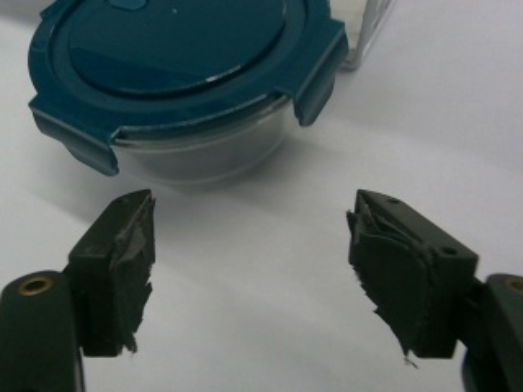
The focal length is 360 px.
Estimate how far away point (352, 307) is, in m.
0.165
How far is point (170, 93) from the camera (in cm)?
15.2
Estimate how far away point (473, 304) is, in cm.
6.7
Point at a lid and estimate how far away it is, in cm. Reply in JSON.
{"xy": [151, 67], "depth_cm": 16.0}
